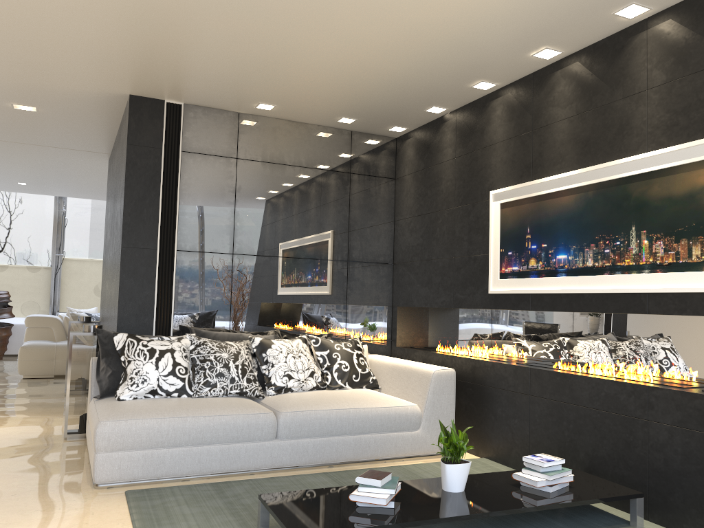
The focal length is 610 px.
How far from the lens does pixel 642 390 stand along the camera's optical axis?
11.4 feet

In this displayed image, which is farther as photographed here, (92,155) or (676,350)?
(92,155)

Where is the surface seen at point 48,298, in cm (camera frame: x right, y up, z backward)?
(-598, -68, -1201)

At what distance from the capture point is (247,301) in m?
5.55

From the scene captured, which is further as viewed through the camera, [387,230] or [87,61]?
[387,230]

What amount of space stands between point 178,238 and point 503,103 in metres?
2.94

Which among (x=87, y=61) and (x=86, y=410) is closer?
(x=87, y=61)

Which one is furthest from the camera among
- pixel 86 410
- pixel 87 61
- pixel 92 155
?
pixel 92 155

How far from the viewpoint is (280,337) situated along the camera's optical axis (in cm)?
567

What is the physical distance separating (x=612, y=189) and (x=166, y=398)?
3305 millimetres

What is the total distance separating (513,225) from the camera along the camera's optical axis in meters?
4.56

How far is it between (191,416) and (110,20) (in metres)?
2.57

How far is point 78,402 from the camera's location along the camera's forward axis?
5013 millimetres

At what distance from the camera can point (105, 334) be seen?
4674 millimetres

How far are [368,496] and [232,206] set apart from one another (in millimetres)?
3306

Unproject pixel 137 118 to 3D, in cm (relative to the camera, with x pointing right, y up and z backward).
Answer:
(-183, 125, -522)

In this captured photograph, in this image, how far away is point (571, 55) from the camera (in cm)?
412

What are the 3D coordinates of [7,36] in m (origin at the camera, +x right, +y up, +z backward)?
(-2.32, 1.53, -4.10)

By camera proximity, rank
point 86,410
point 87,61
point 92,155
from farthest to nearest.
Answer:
point 92,155 → point 86,410 → point 87,61

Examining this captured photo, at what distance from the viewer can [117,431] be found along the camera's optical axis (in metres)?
3.74

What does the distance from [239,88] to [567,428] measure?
140 inches

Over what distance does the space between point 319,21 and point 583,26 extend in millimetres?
1614

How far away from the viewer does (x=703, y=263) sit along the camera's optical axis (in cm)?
317
